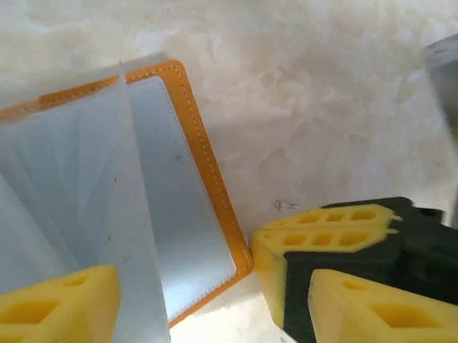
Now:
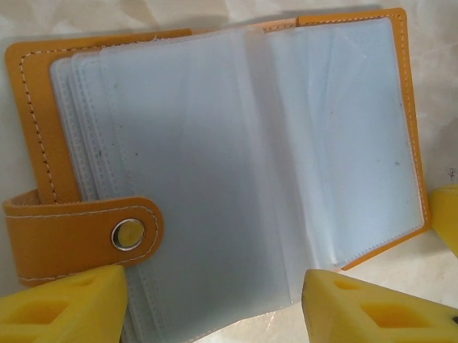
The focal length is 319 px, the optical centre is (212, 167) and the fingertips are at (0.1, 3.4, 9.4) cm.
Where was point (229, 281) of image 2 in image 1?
out of view
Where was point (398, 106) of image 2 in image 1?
[188, 161]
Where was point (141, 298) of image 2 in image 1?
out of view
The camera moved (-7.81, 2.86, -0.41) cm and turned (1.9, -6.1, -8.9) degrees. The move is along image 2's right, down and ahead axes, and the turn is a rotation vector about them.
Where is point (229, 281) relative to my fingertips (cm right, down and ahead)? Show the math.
Match in image 1: out of view, so can't triangulate
Depth by eye ≈ 10.2 cm
Right of the camera = (x - centre x) * depth / focal length = (229 - 212) * 10.2 / 319 = 0.5 cm
Down from the camera = (y - centre y) * depth / focal length = (281 - 167) * 10.2 / 319 = 3.6 cm
From the fingertips = (right, down, depth) - fingertips = (0.5, 3.6, 10.2) - (0.1, 3.4, 9.4) = (0.4, 0.2, 0.8) cm
Between the fingers? maybe
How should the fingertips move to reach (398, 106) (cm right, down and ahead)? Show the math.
Match in image 1: (188, 161)
Lens distortion: small
Without the rotation = (188, 161) rotated by (-1.9, 6.1, 8.9) degrees = (222, 171)
Shift in x = 222 - 398 = -176 px
Pixels from centre = 222 - 212 = 10 px
Depth = (focal length * move right - pixels from centre * move ahead) / shift = (319 * (-7.81) - 10 * (-0.41)) / (-176) = (-2491.39 - (-4.1)) / (-176) = -2487.29 / (-176) = 14.1 cm
Right of the camera = (x - centre x) * depth / focal length = (398 - 212) * 14.1 / 319 = 8.2 cm
Down from the camera = (y - centre y) * depth / focal length = (106 - 167) * 14.1 / 319 = -2.7 cm
From the fingertips = (right, down, depth) - fingertips = (8.2, -2.7, 14.1) - (0.1, 3.4, 9.4) = (8.1, -6.1, 4.7) cm
Between the fingers? no
